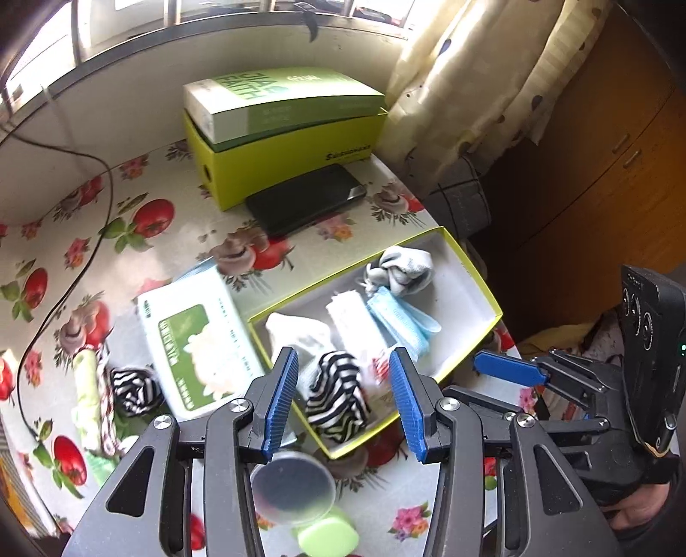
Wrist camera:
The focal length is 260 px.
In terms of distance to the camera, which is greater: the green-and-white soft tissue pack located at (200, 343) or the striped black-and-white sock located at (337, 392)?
the striped black-and-white sock
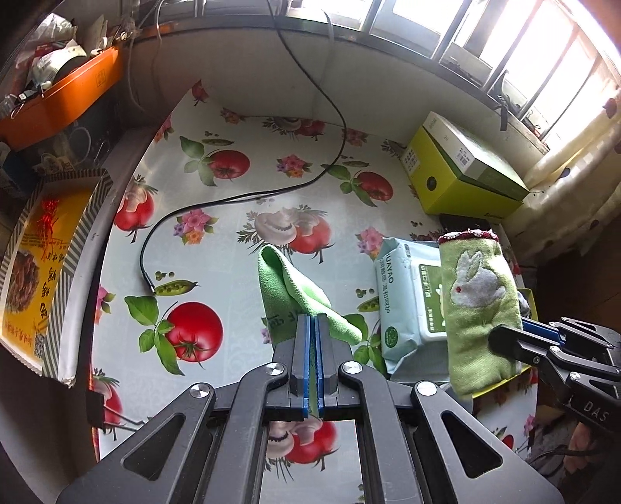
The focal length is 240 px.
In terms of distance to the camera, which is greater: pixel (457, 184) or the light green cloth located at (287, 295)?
pixel (457, 184)
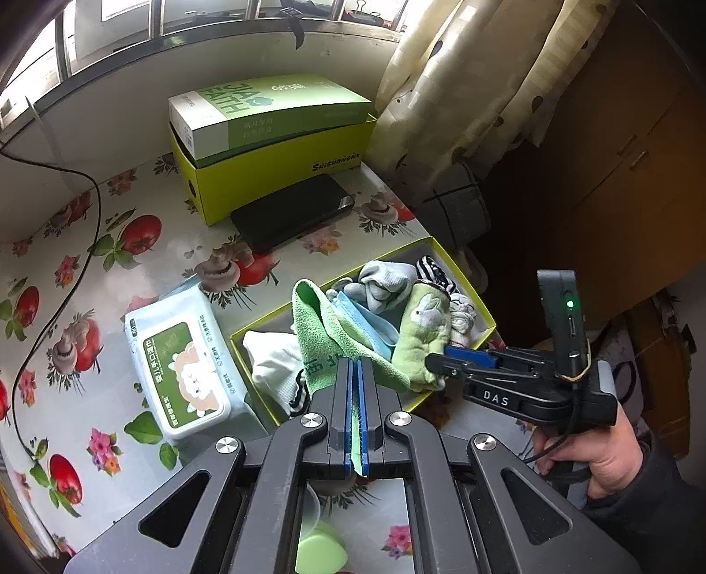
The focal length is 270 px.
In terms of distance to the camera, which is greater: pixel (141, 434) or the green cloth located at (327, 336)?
pixel (141, 434)
